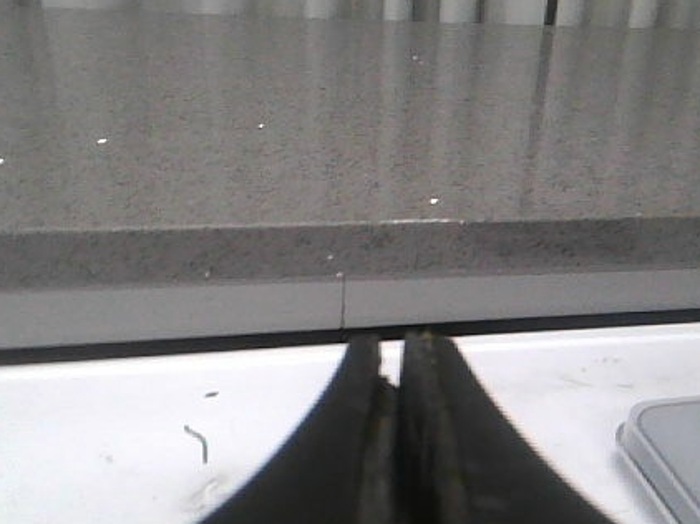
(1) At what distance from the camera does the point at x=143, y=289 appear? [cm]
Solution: 53.5 centimetres.
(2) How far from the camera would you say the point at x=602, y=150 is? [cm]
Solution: 67.8 centimetres.
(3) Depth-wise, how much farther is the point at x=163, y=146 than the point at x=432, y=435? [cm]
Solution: 54.0 centimetres.
